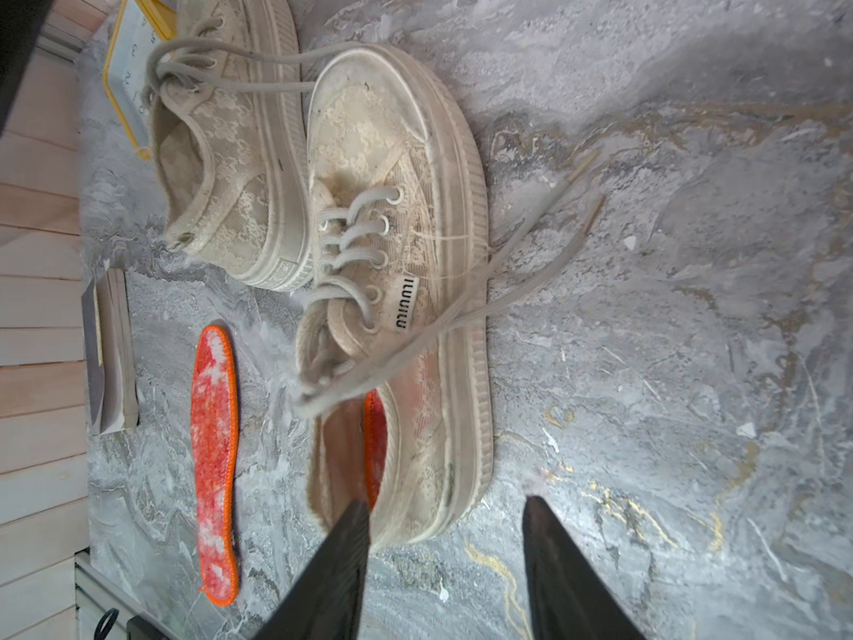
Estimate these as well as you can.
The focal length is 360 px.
Operator: How much further along its pointing direction must the tool tip go to reach the level of the orange insole seen at (215, 383) (meters)? Use a full sentence.
Robot: The along-axis distance from the fingertips to the orange insole seen at (215, 383) works out to 0.207 meters.
Operator: The shoe seen at (407, 163) is the target. How far do I shift sideways and vertically to align (meters)? Use a full sentence.
Robot: The in-plane displacement between the gripper axis and the shoe seen at (407, 163) amounts to 0.022 meters left and 0.072 meters up.
Operator: To get my fingers lined up with the orange insole seen at (215, 383), which way and how far do I move sideways (meters)? Use a full sentence.
Robot: Taken left-right from the claw, the orange insole seen at (215, 383) is located 0.219 meters left.
Operator: How far does the TCP still need to travel forward to reach the level of the shoe seen at (407, 163) (meters)? Use a full sentence.
Robot: The approach depth from the fingertips to the shoe seen at (407, 163) is about 0.128 meters.
